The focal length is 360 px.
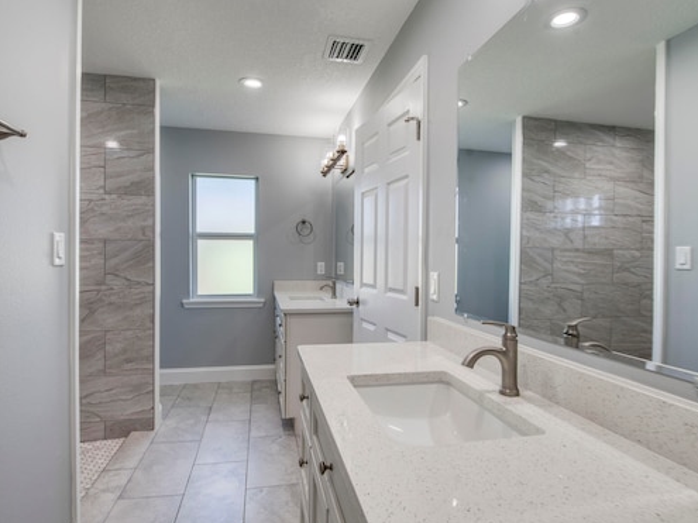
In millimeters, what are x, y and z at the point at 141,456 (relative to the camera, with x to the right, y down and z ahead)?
(-1314, 1226, 2273)

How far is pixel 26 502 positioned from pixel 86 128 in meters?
2.31

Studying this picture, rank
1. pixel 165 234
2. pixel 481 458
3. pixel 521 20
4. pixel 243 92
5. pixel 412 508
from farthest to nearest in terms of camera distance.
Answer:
pixel 165 234
pixel 243 92
pixel 521 20
pixel 481 458
pixel 412 508

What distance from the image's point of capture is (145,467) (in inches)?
84.4

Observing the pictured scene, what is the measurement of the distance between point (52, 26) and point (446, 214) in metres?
1.64

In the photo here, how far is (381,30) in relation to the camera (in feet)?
6.50

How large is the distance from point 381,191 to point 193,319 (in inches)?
99.0

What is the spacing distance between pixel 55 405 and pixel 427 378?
54.2 inches

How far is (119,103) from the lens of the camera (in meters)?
2.53

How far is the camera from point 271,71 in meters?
2.43

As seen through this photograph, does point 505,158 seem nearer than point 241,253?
Yes

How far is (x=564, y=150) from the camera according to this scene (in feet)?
3.10

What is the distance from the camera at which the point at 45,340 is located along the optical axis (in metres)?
1.28

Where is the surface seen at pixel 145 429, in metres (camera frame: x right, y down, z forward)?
(-1.47, 1.20, 2.59)

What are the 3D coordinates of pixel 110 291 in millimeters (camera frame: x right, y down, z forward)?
(-1716, 211, 2556)

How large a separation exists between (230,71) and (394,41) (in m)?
1.13

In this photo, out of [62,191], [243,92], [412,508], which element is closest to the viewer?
[412,508]

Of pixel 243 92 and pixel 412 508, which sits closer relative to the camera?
pixel 412 508

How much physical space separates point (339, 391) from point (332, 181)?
10.3ft

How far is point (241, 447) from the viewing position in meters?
2.38

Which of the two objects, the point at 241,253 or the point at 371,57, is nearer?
the point at 371,57

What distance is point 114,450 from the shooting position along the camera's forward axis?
2.37m

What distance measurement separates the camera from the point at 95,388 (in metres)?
2.53
